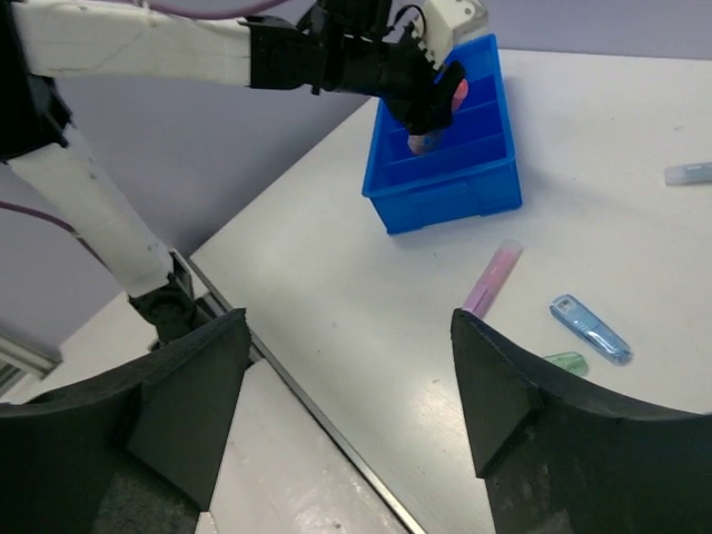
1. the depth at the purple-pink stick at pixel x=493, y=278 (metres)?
approx. 0.497 m
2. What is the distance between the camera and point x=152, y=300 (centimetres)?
approx. 52.1 cm
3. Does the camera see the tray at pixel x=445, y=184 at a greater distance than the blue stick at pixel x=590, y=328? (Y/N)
Y
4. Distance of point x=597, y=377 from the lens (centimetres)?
approx. 39.6 cm
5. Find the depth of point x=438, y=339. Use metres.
approx. 0.489 m
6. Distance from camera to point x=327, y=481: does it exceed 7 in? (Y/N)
Y
